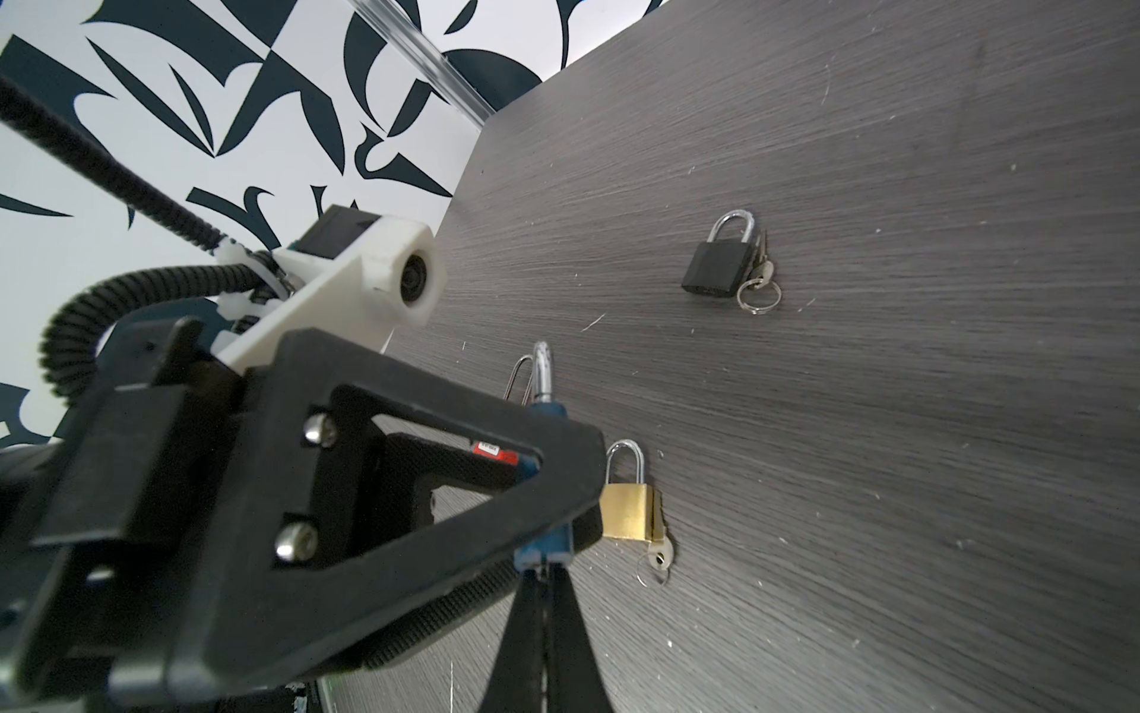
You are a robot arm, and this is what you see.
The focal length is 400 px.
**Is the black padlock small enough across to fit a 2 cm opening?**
No

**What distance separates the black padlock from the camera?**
The distance from the camera to the black padlock is 23.0 cm.

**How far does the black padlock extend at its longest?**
The maximum extent of the black padlock is roughly 5.8 cm.

